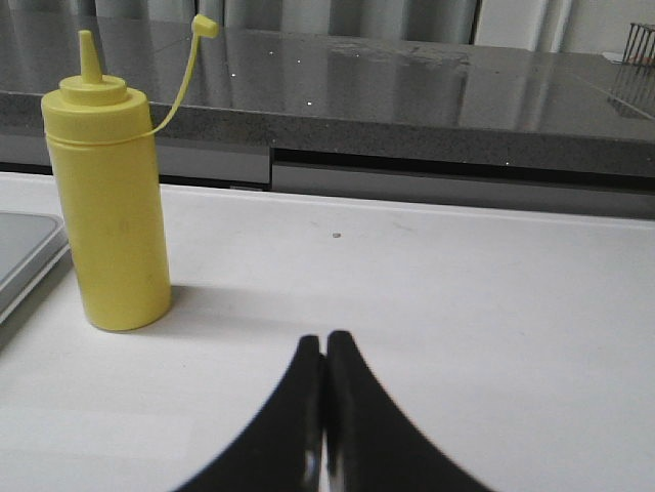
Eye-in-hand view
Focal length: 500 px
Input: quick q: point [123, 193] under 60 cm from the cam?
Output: Yes.
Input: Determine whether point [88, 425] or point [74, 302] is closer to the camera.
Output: Point [88, 425].
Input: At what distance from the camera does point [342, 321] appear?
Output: Approx. 39.6 cm.
